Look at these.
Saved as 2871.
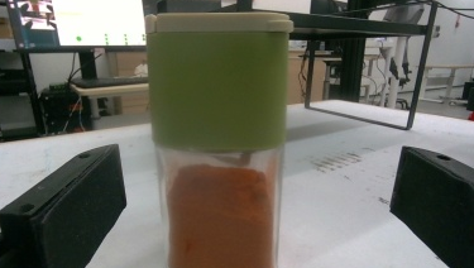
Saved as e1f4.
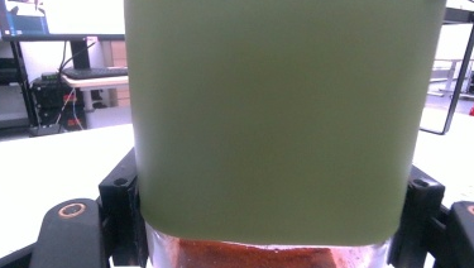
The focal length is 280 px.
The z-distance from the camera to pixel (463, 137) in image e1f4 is 361 mm.
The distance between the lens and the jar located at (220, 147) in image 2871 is 111 mm.
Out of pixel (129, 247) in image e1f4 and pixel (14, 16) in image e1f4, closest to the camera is pixel (129, 247) in image e1f4.
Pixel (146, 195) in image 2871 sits 222 mm from the camera.
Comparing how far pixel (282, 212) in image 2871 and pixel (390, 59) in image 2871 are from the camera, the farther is pixel (390, 59) in image 2871.
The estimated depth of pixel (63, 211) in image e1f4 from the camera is 65 mm.
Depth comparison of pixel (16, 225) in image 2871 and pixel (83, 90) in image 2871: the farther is pixel (83, 90) in image 2871.
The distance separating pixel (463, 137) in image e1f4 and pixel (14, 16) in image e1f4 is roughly 1525 mm.
